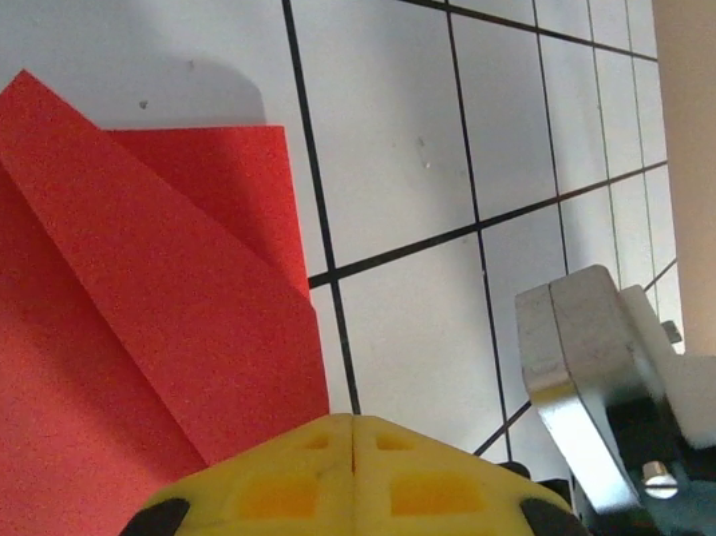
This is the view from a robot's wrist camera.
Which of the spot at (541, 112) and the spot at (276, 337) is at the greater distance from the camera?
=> the spot at (541, 112)
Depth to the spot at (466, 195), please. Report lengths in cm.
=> 24.3 cm
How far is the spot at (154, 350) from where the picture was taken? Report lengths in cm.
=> 12.8 cm
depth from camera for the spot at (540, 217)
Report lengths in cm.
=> 30.2 cm
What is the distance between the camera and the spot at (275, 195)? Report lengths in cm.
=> 15.8 cm
